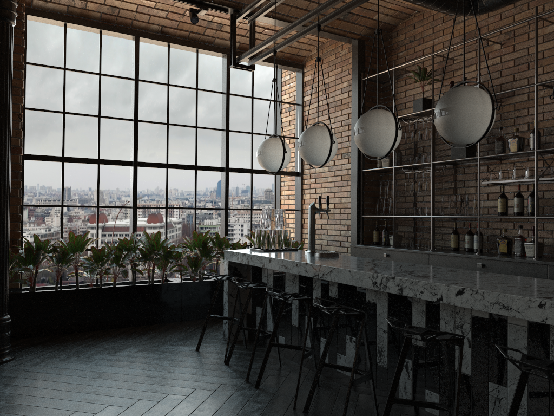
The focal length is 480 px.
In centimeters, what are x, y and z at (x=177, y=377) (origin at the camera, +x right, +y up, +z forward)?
(-76, -130, 369)

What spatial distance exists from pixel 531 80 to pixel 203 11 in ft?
10.9

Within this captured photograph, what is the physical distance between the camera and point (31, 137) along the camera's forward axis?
534cm

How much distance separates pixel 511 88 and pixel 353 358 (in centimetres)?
313

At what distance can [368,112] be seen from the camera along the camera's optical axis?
11.1 feet

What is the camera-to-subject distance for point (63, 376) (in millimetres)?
3676

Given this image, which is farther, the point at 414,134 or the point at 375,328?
the point at 414,134

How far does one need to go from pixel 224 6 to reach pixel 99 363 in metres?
3.75

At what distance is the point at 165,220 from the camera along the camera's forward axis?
6109 mm

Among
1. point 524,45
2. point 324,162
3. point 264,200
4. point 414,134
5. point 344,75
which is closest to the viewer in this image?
point 324,162

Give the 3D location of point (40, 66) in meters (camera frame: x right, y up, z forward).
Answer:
(-2.66, 1.59, 5.39)

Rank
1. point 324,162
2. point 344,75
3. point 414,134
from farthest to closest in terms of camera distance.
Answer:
point 344,75
point 414,134
point 324,162

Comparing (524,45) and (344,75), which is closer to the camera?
(524,45)

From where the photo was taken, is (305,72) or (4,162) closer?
(4,162)

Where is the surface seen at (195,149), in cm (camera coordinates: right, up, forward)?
(-108, 78, 633)

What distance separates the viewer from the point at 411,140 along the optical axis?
5.44 metres

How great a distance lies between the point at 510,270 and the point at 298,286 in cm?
185

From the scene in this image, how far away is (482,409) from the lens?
99.0 inches

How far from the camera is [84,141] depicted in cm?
563

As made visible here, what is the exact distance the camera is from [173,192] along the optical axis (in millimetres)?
6180

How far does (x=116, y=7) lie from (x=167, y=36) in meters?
0.73

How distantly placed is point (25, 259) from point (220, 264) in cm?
244

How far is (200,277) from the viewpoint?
19.4 feet
